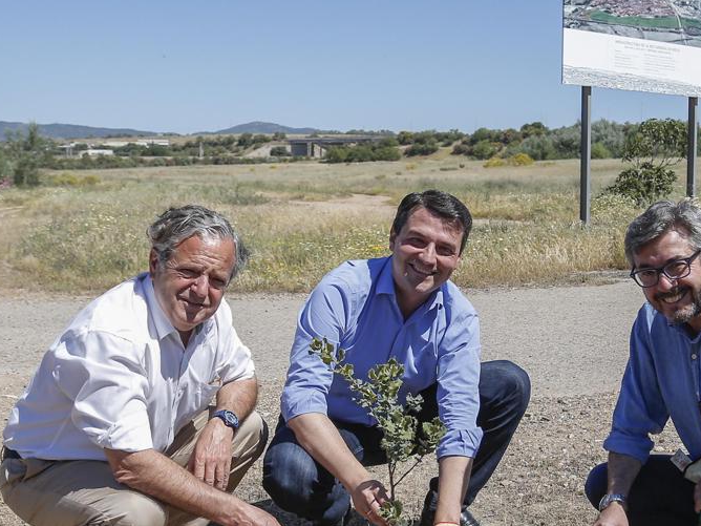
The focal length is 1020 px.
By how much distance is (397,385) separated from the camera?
3.35 meters

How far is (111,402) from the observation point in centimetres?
322

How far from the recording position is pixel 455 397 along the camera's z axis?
11.8 ft

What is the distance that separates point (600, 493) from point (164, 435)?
5.02 feet

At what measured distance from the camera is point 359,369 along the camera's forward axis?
151 inches

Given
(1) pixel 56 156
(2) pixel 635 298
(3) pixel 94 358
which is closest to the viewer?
(3) pixel 94 358

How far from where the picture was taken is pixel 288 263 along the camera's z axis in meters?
12.5

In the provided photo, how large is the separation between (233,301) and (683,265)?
7794 millimetres

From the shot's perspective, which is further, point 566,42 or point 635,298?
point 566,42

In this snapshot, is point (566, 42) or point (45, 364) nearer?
point (45, 364)

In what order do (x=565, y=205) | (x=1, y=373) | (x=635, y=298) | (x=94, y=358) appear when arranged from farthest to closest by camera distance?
1. (x=565, y=205)
2. (x=635, y=298)
3. (x=1, y=373)
4. (x=94, y=358)

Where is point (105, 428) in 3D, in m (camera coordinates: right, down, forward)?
(-0.75, 0.51, 3.23)

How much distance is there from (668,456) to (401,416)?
0.98 metres

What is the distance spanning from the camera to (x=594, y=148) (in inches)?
2081

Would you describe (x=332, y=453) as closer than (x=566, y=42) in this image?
Yes

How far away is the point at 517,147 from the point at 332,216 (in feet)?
185

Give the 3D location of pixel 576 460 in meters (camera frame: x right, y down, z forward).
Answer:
(1.14, 1.00, 5.06)

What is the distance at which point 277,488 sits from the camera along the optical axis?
3742 mm

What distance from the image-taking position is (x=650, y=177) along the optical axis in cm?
1847

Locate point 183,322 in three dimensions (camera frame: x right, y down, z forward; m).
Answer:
(-0.55, 0.20, 3.44)

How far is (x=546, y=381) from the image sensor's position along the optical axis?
6.79m

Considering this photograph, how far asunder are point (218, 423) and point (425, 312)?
841 mm

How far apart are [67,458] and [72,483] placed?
0.38 feet
